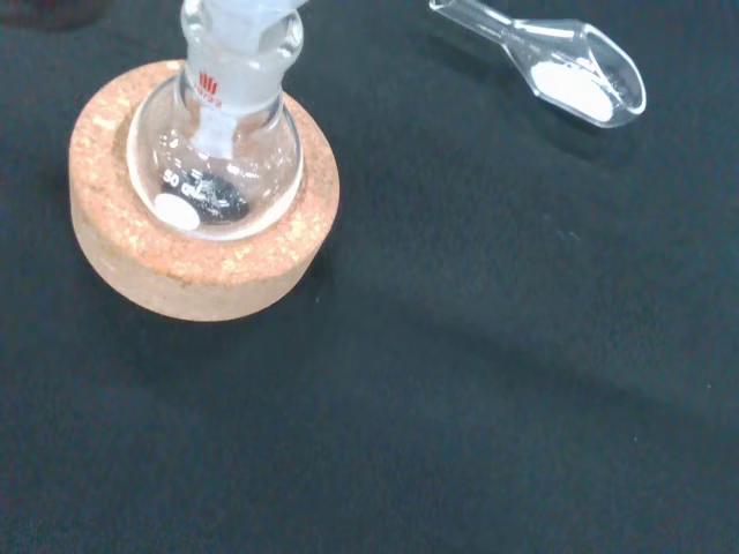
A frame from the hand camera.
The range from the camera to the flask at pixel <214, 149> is 0.190 meters.
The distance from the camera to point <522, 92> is 0.316 meters.
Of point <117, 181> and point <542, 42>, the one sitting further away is point <542, 42>.
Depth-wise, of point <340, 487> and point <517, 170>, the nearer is point <340, 487>.
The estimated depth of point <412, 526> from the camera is 0.217 meters.
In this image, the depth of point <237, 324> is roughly 0.223 meters.
